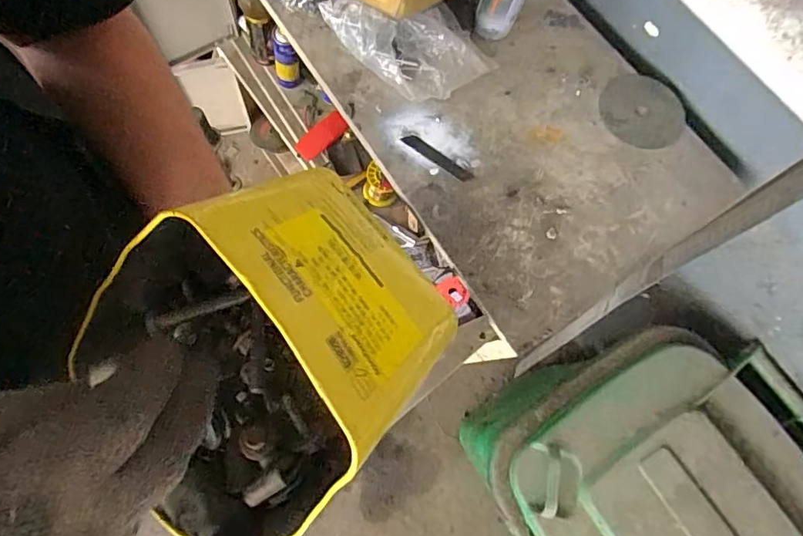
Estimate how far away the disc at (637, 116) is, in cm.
65.2
